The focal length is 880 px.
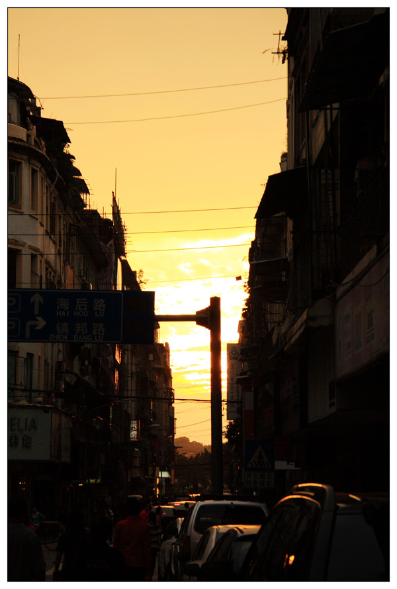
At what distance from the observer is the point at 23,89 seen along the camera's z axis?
128 feet

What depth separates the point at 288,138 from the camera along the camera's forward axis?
2719 cm

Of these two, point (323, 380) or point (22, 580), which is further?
point (323, 380)

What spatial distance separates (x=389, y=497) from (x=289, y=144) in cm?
2181

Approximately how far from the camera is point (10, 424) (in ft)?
127

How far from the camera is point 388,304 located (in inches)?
413

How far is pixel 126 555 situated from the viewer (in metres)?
11.3

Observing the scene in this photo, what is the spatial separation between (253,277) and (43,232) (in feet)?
34.3

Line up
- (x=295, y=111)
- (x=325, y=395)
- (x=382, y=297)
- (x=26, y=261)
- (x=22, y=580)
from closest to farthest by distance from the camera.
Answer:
1. (x=22, y=580)
2. (x=382, y=297)
3. (x=325, y=395)
4. (x=295, y=111)
5. (x=26, y=261)

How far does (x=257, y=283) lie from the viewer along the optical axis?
31.5 meters

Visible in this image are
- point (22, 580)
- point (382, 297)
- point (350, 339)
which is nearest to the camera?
point (22, 580)

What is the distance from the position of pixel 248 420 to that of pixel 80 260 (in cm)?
2323

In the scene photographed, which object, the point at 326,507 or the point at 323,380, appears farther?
the point at 323,380

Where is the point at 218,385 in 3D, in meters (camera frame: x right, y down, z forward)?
(0.50, 2.26, 21.86)

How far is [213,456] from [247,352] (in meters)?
20.6

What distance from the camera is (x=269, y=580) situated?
6523mm

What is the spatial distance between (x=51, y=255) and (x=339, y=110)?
88.8 ft

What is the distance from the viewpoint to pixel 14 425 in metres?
38.8

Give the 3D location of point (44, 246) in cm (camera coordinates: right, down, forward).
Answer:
(-707, -219, 4059)

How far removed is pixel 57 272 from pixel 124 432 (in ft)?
120

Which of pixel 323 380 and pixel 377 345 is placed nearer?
pixel 377 345

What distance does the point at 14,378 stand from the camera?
37.7 meters

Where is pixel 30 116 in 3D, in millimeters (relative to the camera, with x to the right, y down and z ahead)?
(-7631, -8067, 40156)
